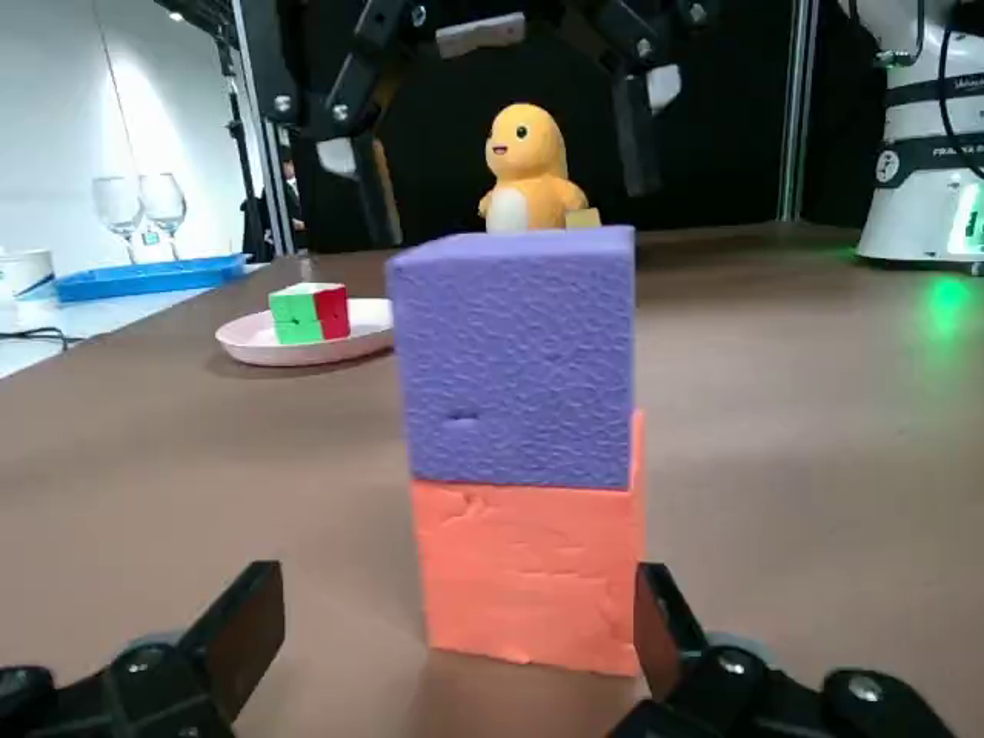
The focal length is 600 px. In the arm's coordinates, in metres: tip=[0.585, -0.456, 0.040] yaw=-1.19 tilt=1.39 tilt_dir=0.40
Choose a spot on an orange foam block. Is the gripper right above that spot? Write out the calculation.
Orange foam block: at (531, 569)
Going straight down, the gripper lands at: (478, 695)
Gap right in the picture ~ 0.017 m
Gap up in the picture ~ 0.011 m
Picture right, in the arm's axes = (cos(yaw), sin(yaw)) = (cos(-1.19), sin(-1.19)) = (0.372, -0.928)
Picture up, in the arm's axes = (-sin(yaw), cos(yaw)) = (0.928, 0.372)
Move = gap right * picture right + gap up * picture up = 0.017 * (0.372, -0.928) + 0.011 * (0.928, 0.372) = (0.017, -0.012) m
New position = tip + move = (0.585, -0.456) + (0.017, -0.012) = (0.602, -0.468) m
Distance to move = sqrt(0.017**2 + (-0.012)**2) = 0.021 m
Lined up (within 0.02 m)? 0.021 >= 0.02, so no
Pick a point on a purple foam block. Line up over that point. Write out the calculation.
Purple foam block: at (517, 355)
Going straight down, the gripper lands at: (478, 695)
Gap right in the picture ~ 0.018 m
Gap up in the picture ~ 0.009 m
Picture right, in the arm's axes = (cos(yaw), sin(yaw)) = (cos(-1.19), sin(-1.19)) = (0.372, -0.928)
Picture up, in the arm's axes = (-sin(yaw), cos(yaw)) = (0.928, 0.372)
Move = gap right * picture right + gap up * picture up = 0.018 * (0.372, -0.928) + 0.009 * (0.928, 0.372) = (0.015, -0.013) m
New position = tip + move = (0.585, -0.456) + (0.015, -0.013) = (0.600, -0.469) m
Distance to move = sqrt(0.015**2 + (-0.013)**2) = 0.01985 m
Lined up before the move (within 0.02 m)? 0.01985 < 0.02, so yes
